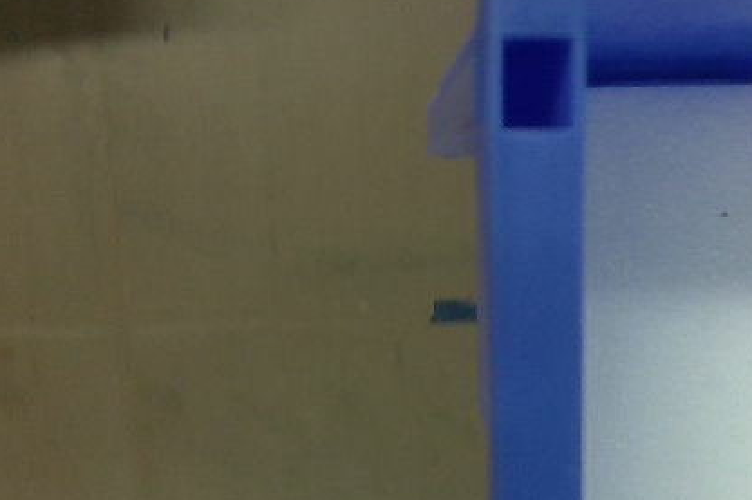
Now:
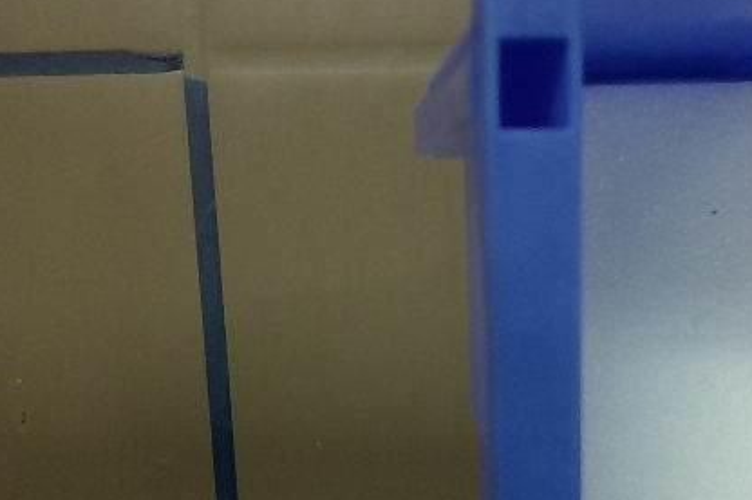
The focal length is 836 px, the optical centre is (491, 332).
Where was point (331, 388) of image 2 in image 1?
out of view
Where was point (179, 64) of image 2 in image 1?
out of view
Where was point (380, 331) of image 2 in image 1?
out of view
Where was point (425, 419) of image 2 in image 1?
out of view
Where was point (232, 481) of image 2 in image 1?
out of view
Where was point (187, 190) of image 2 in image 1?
out of view
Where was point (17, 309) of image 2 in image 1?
out of view
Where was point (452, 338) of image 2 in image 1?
out of view
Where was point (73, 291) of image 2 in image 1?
out of view
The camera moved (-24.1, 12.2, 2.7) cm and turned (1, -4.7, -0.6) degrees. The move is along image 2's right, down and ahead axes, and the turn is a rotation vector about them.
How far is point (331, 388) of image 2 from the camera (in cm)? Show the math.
Same point in image 1: out of view, so can't triangulate
Estimated depth ≈ 37.4 cm
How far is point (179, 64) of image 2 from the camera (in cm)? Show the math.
Same point in image 1: out of view, so can't triangulate
Estimated depth ≈ 35.6 cm
